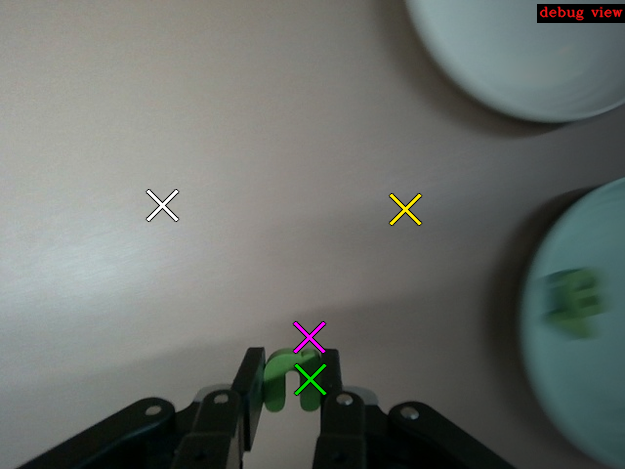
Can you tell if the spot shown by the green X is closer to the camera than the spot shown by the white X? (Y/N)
Y
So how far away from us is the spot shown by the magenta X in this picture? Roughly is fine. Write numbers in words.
Twenty-four centimetres
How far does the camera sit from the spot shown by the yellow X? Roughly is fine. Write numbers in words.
Twenty-five centimetres
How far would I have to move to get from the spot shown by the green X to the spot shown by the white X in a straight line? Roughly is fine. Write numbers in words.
Fifteen centimetres
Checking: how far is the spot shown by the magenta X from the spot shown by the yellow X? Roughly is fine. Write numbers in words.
Ten centimetres
